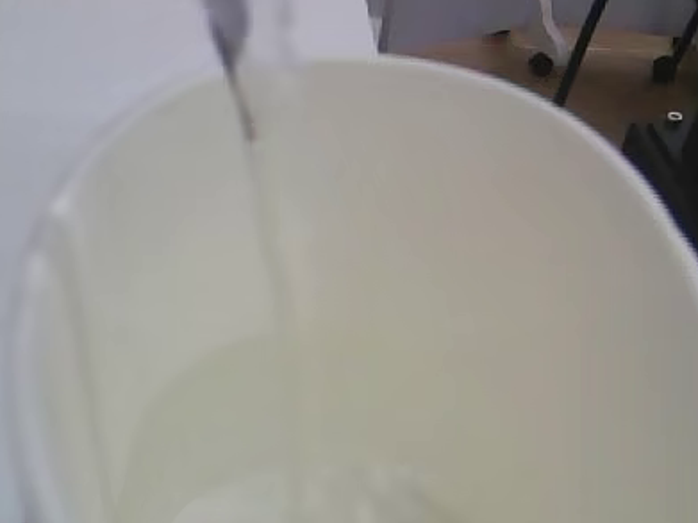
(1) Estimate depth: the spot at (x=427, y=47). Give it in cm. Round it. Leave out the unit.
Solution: 203
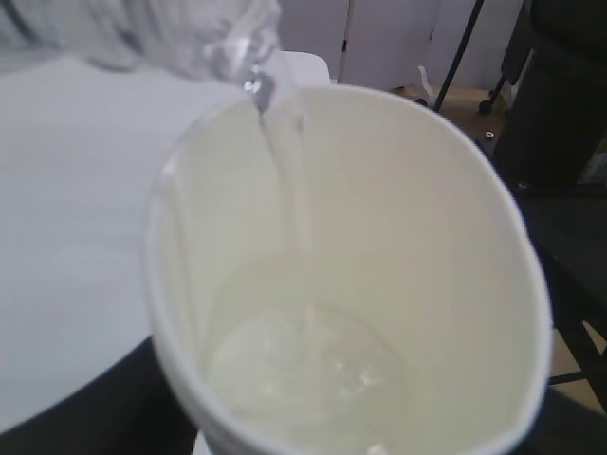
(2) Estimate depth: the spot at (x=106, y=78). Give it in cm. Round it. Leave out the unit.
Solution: 50
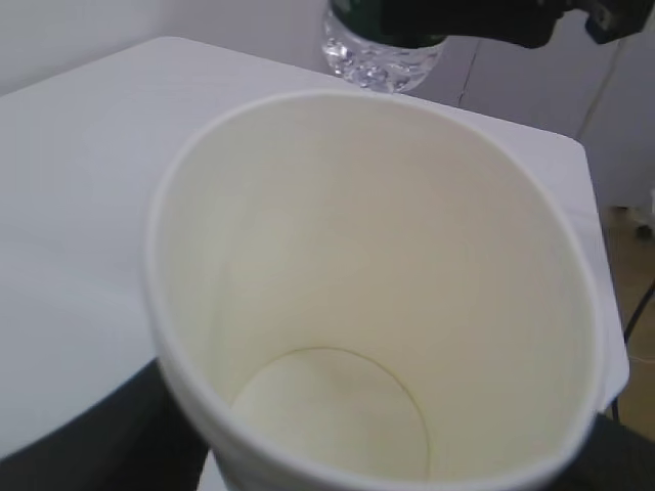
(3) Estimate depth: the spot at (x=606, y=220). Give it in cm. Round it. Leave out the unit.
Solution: 201
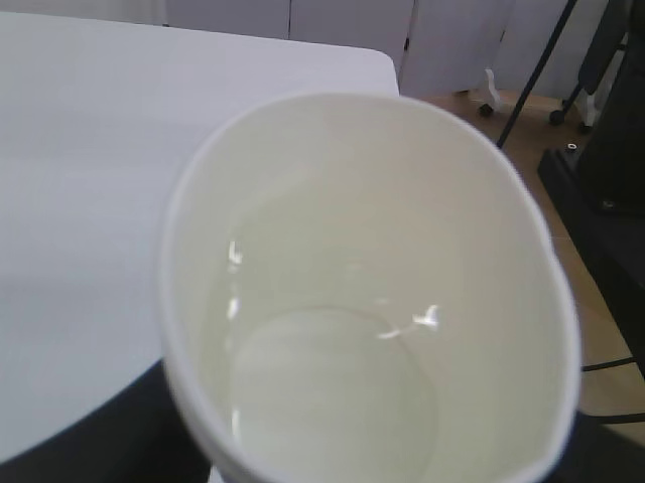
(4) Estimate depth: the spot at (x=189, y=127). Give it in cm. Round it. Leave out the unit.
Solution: 43
